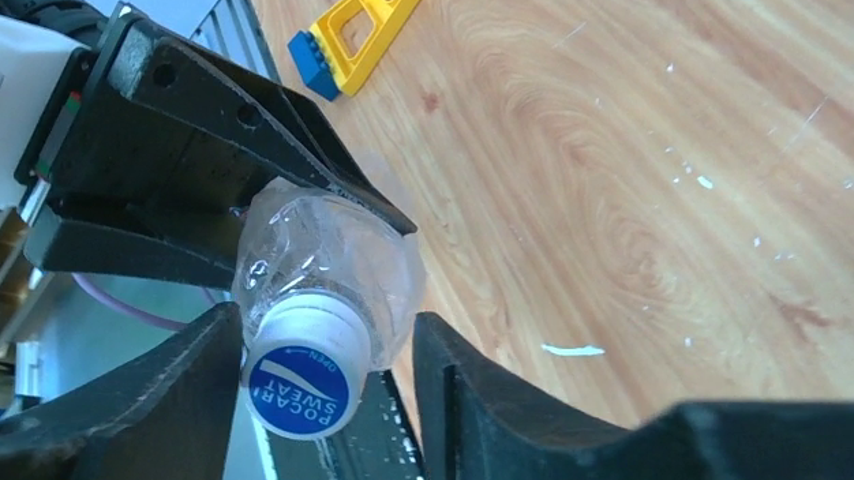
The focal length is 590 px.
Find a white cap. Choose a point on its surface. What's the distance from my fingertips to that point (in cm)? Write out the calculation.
Where the fingertips would meet: at (325, 317), depth ≈ 14.9 cm
White cap: at (308, 357), depth ≈ 13.2 cm
Ahead = object depth − fingertip depth = 13.2 − 14.9 = -1.7 cm
Right of the fingertips ≈ -0.3 cm
Down from the fingertips ≈ 0.7 cm
Total distance = √(ahead² + right² + down²) = √((-1.7)² + (-0.3)² + 0.7²) = 1.9 cm
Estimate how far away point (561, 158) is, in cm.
34.3
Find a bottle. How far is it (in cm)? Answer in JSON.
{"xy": [328, 276], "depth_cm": 17.4}
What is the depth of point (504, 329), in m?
0.339
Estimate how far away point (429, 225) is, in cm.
39.8
